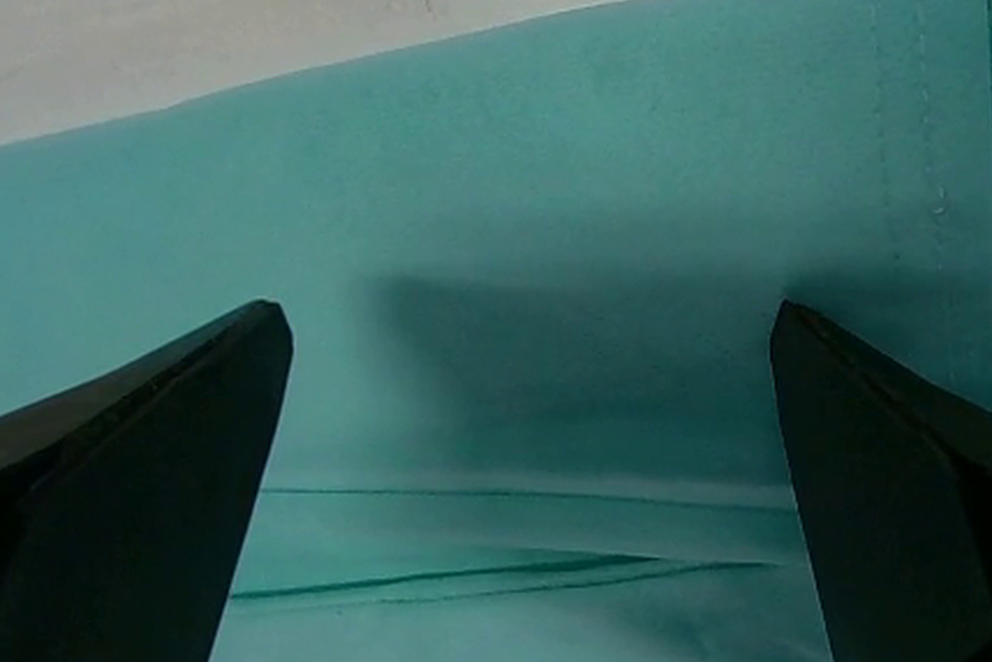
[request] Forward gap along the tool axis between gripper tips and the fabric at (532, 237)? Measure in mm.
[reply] 19 mm
